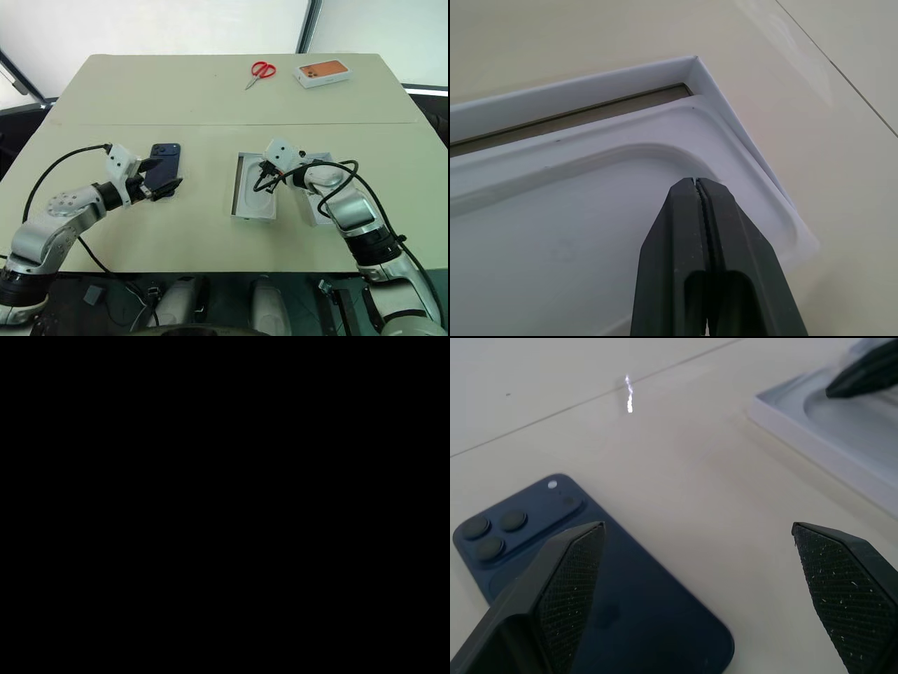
What's the range from the camera to the white moulded tray at (591, 209)? Use m. ~0.10 metres
Could you figure out which of pixel (591, 101) and pixel (508, 207) is farther away? pixel (591, 101)
Tell me how far into the scene pixel (719, 186) sits, measured from the camera. Use m. ~0.08 metres
Depth to pixel (571, 220), please. Use m. ~0.10 metres
Where along the depth axis is pixel (514, 123), counting from the camera? Use m. ~0.11 metres
